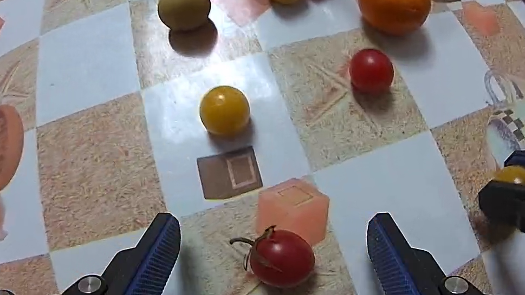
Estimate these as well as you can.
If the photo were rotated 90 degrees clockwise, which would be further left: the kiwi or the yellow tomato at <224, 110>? The yellow tomato.
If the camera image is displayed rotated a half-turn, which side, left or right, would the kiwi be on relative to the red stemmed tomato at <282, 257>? Right.
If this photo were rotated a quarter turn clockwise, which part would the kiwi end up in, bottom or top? Top.
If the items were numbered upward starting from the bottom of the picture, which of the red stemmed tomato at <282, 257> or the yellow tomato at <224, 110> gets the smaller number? The red stemmed tomato.
